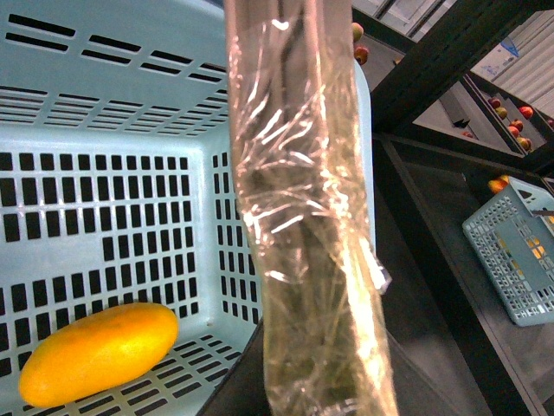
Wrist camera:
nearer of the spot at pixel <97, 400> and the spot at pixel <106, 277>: spot at pixel <97, 400>
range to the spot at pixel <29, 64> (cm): 17
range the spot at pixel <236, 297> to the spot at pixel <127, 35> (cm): 25
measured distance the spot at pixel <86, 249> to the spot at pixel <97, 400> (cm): 12
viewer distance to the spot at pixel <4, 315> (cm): 26
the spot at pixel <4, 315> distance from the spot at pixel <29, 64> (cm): 19
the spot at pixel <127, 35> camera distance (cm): 17
